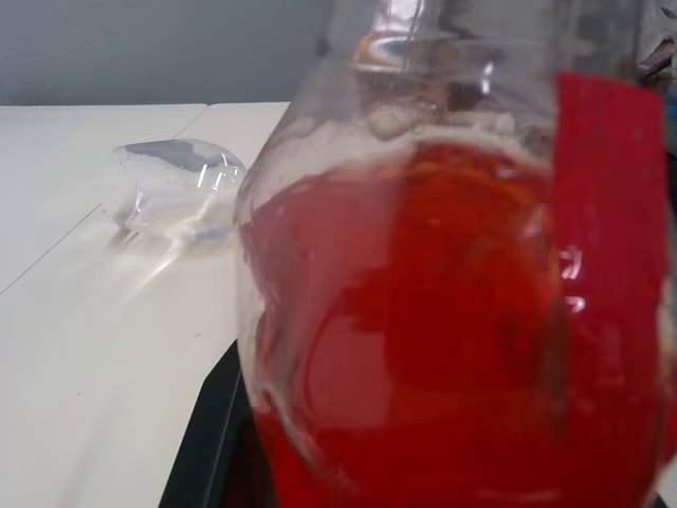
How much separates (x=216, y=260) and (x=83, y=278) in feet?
0.282

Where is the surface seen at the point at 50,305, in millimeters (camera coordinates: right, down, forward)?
(-173, 30, 248)

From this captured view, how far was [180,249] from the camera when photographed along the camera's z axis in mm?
285

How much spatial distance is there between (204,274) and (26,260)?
132mm

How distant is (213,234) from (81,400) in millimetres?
136

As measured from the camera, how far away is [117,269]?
27.2cm

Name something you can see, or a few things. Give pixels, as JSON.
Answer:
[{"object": "drink", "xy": [444, 349]}, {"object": "glass", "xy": [175, 195]}]

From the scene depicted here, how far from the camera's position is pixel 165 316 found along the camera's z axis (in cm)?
23.4

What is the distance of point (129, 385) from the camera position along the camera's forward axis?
0.198 m

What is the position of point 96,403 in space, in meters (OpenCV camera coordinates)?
(-0.111, 0.068, 0.190)

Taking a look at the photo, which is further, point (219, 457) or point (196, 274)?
point (196, 274)

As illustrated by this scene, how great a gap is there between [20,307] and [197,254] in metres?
0.106

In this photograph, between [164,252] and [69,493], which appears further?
[164,252]

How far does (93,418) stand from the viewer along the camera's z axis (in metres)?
0.184

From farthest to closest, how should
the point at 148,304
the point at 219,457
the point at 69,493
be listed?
the point at 148,304
the point at 69,493
the point at 219,457

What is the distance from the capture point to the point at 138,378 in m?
0.201

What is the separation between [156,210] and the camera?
0.285 metres

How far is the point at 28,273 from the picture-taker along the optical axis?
274mm
